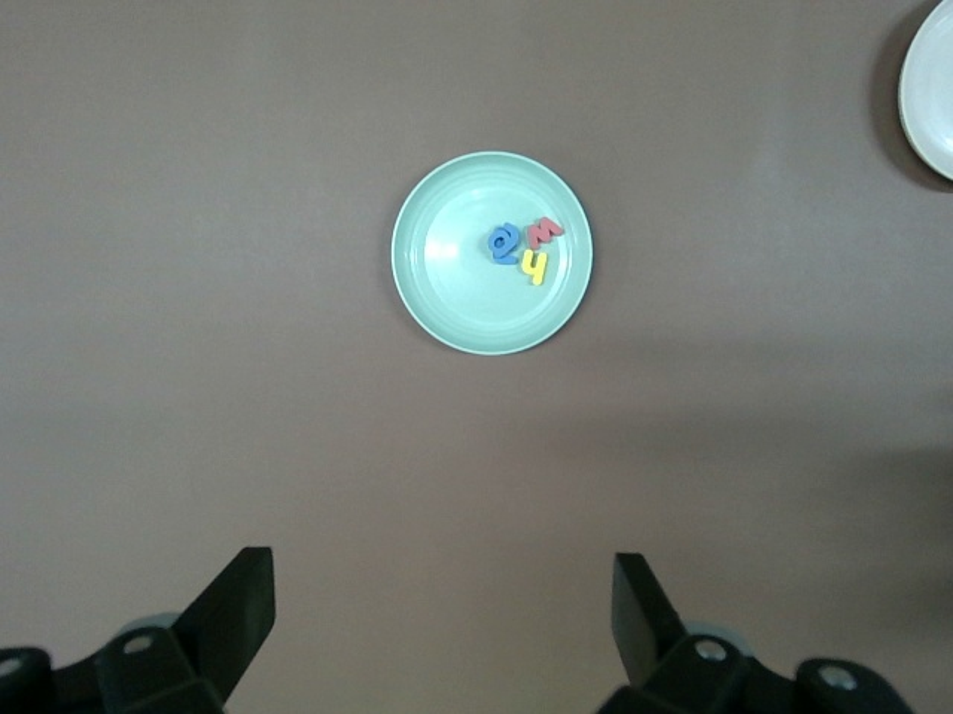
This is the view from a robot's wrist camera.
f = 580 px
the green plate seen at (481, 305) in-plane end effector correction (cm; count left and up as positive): [-1.0, 8.3]
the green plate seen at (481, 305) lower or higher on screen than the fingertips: higher
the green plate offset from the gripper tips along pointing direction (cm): 44.1
